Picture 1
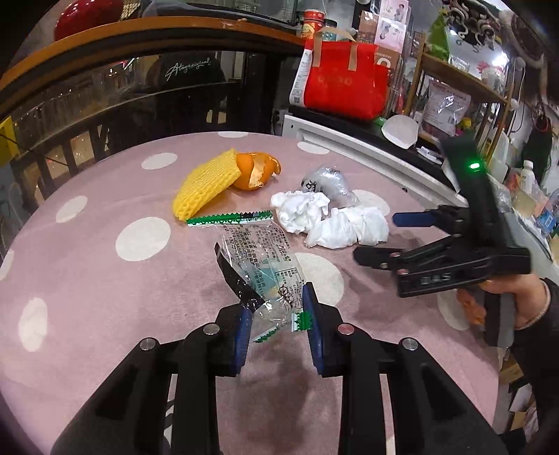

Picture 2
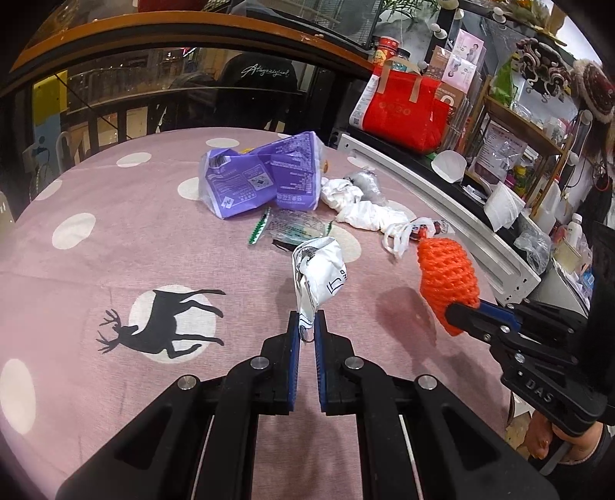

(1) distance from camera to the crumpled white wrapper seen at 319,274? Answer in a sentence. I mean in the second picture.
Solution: That's 143 millimeters.
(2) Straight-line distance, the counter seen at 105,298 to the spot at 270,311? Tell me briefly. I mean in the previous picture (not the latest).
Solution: Roughly 163 millimeters in a straight line.
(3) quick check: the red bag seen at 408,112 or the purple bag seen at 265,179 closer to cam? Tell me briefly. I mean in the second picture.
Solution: Going with the purple bag.
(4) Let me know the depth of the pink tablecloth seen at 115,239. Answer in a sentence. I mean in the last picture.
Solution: Its depth is about 185 millimeters.
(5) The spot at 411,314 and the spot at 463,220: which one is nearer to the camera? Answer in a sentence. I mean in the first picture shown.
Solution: Pretty sure it's the spot at 463,220.
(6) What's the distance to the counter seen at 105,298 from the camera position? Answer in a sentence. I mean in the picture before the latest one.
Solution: It's roughly 147 millimeters from the lens.
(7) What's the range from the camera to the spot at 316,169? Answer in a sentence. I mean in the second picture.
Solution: Its depth is about 258 millimeters.
